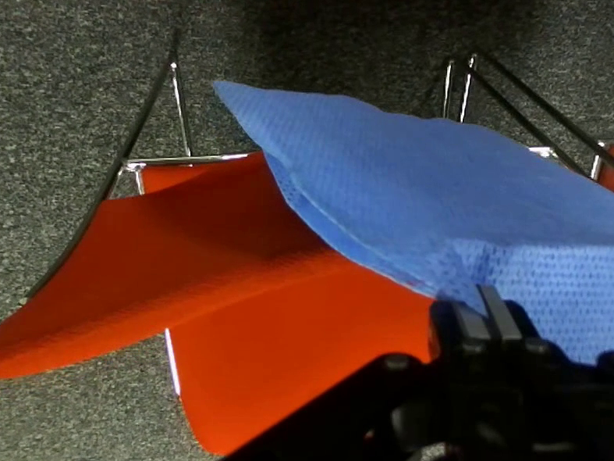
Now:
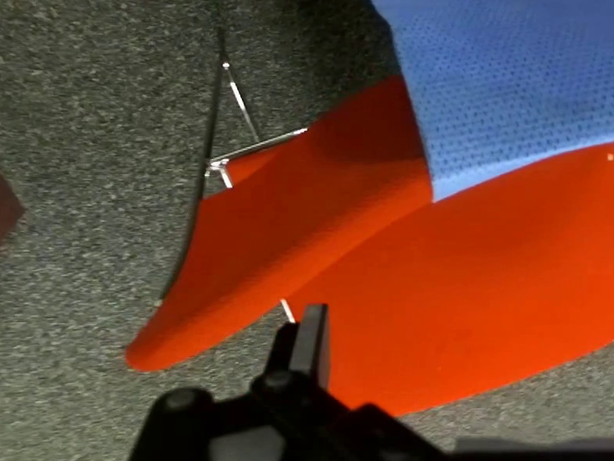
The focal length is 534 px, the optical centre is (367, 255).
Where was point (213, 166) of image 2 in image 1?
[129, 167]
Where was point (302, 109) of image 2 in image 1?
[239, 130]
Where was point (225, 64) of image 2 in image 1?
[173, 64]
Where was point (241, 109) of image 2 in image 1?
[177, 112]
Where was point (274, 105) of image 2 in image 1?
[212, 116]
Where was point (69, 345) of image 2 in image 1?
out of view
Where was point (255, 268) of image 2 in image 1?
[133, 301]
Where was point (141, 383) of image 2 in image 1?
out of view
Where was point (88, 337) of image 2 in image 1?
out of view
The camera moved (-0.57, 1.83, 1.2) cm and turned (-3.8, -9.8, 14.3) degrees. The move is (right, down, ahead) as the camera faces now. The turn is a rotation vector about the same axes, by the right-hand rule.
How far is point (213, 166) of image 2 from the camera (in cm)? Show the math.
Same point in image 1: (129, 167)
Lens distortion: small
Without the rotation = (129, 167) rotated by (3.8, 9.8, -14.3) degrees = (212, 185)
Disparity in y = 185 − 166 = 19 px
Pixels from centre = 185 − 255 = -70 px
Depth = (focal length × move down − pixels from centre × move ahead) / disparity = (534 × 1.83 − (-70) × 1.2) / 19 = (977.22 − (-84)) / 19 = 1061.22 / 19 = 55.9 cm
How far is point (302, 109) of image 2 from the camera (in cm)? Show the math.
Same point in image 1: (239, 130)
Lens distortion: small
Without the rotation = (239, 130) rotated by (3.8, 9.8, -14.3) degrees = (300, 121)
Disparity in y = 121 − 109 = 12 px
Pixels from centre = 121 − 255 = -134 px
Depth = (focal length × move down − pixels from centre × move ahead) / disparity = (534 × 1.83 − (-134) × 1.2) / 12 = (977.22 − (-160.8)) / 12 = 1138.02 / 12 = 94.8 cm
